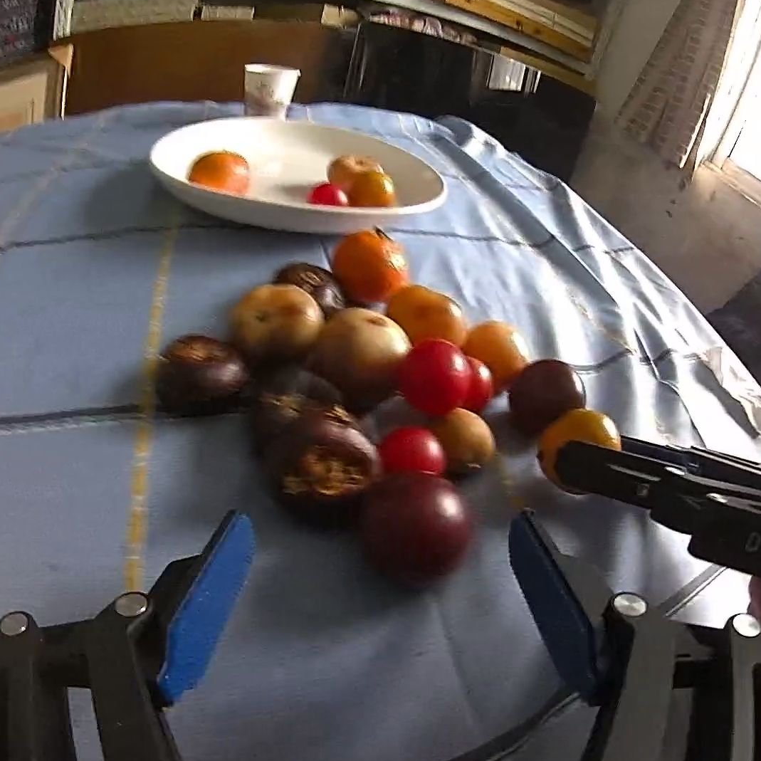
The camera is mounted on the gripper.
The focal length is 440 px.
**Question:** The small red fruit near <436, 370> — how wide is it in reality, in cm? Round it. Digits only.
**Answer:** 3

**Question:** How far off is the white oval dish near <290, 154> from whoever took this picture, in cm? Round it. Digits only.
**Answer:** 39

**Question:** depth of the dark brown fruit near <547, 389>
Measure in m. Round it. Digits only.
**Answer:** 0.19

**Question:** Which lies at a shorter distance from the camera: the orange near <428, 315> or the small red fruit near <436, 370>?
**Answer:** small red fruit

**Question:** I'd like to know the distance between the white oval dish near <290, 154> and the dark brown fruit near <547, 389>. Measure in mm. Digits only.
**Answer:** 362

